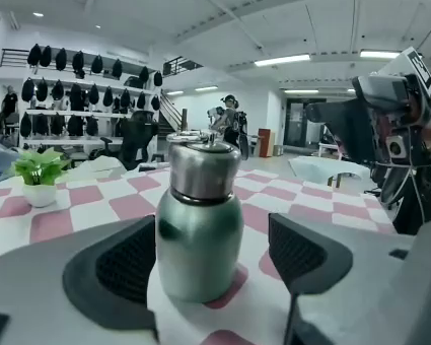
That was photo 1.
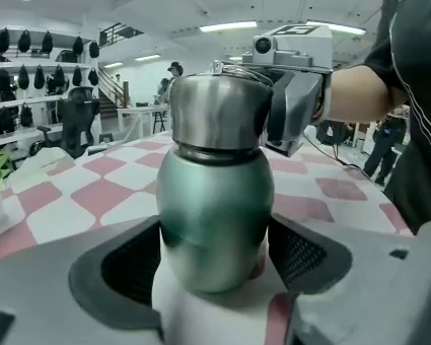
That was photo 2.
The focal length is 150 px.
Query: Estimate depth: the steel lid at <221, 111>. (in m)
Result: roughly 0.06 m
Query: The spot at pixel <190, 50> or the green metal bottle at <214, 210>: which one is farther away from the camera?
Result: the spot at pixel <190, 50>
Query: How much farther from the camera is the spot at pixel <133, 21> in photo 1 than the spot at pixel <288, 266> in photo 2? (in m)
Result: 1.71 m
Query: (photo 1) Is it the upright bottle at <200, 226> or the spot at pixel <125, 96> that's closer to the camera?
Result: the upright bottle at <200, 226>
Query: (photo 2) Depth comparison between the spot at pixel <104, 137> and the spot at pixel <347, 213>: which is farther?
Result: the spot at pixel <104, 137>
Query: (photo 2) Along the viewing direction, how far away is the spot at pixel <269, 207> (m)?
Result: roughly 0.08 m
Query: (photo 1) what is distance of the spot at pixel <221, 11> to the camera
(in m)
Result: roughly 1.64 m
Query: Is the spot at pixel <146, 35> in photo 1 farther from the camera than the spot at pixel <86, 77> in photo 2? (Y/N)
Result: Y
